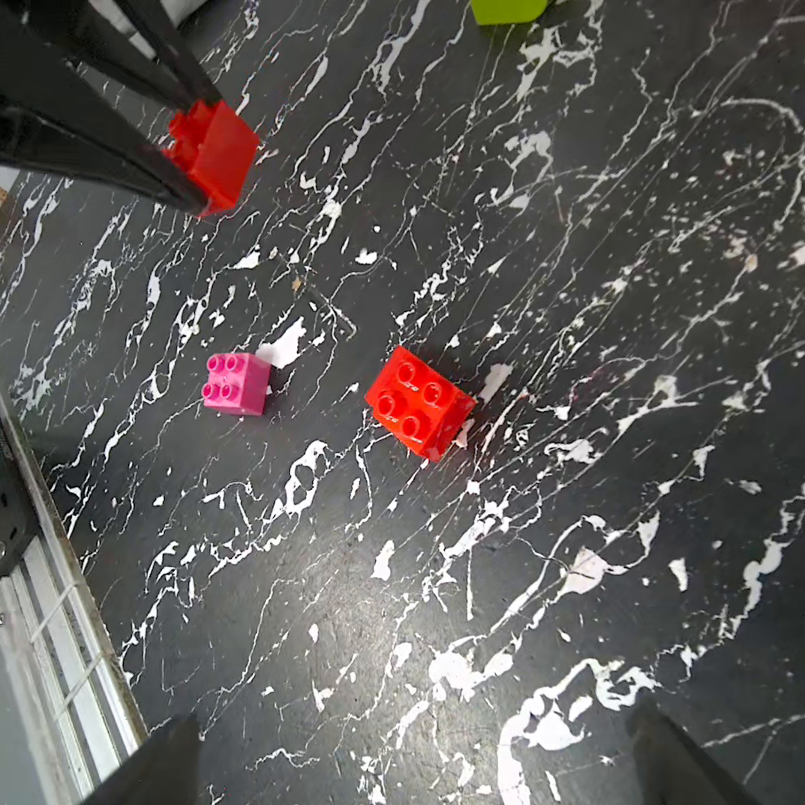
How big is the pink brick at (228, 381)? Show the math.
Actual size ≈ 3.8 cm
Opposite edges: (207, 378), (267, 388)
Apparent size = √((267 − 207)² + (388 − 378)²) = 61 px
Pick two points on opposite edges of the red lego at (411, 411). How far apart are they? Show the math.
Actual size ≈ 3.0 cm
Opposite edges: (394, 434), (439, 375)
Apparent size = √((439 − 394)² + (434 − 375)²) = 74 px
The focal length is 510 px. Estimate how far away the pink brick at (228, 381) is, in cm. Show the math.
Distance from the camera = focal length × actual size / apparent size = 510 × 3.8 / 61 = 31.8 cm
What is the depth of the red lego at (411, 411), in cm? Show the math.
Distance from the camera = focal length × actual size / apparent size = 510 × 3.0 / 74 = 20.7 cm
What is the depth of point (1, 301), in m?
0.504
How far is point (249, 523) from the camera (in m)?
0.302
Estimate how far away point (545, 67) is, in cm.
26.7
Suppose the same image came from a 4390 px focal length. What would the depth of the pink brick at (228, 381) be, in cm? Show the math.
Distance from the camera = focal length × actual size / apparent size = 4390 × 3.8 / 61 = 273.5 cm
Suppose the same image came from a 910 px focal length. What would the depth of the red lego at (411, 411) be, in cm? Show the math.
Distance from the camera = focal length × actual size / apparent size = 910 × 3.0 / 74 = 36.9 cm
